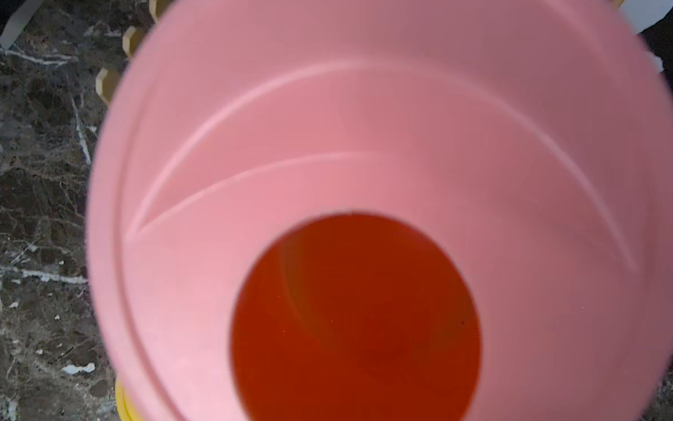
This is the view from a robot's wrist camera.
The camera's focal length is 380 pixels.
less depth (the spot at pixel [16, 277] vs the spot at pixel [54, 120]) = The spot at pixel [16, 277]
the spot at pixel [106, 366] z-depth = 0.372 metres
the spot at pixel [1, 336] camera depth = 0.381 metres
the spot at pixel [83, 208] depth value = 0.431 metres
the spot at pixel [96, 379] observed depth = 0.368 metres
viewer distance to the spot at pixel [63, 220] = 0.426 metres
